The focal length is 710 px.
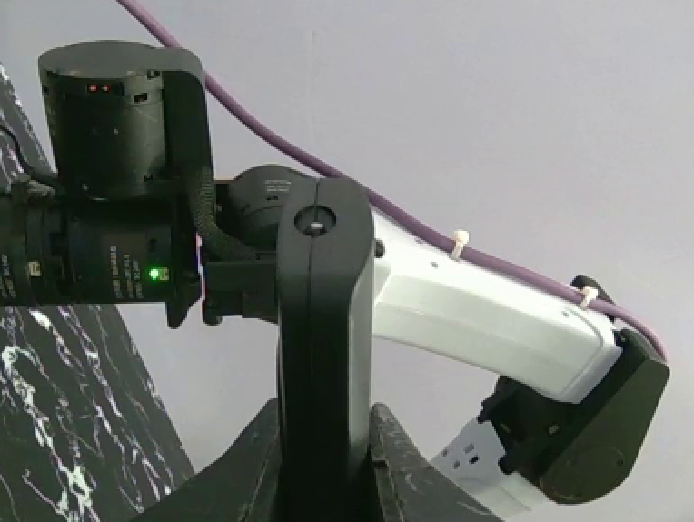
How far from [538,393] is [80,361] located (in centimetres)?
42.6

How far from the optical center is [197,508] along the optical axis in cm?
8.5

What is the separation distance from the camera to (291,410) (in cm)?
9.4

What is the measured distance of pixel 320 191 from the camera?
10.3cm

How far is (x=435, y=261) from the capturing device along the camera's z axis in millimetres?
378

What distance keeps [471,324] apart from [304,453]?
30.5cm

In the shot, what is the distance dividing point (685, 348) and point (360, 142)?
45.8 cm

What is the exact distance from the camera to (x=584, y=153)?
84.2 centimetres

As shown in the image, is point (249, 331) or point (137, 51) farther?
point (249, 331)

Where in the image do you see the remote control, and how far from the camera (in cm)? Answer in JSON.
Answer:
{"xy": [326, 319], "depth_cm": 8.9}

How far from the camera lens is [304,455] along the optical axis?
0.096 metres

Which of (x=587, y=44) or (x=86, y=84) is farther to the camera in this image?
(x=587, y=44)

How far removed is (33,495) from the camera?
491mm

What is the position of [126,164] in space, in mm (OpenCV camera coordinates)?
(-94, -41, 305)

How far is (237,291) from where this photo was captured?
33.0 cm

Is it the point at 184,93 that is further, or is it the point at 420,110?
the point at 420,110

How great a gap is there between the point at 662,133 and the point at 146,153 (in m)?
0.701

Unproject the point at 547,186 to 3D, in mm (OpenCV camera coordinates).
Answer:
(235, -86, 846)
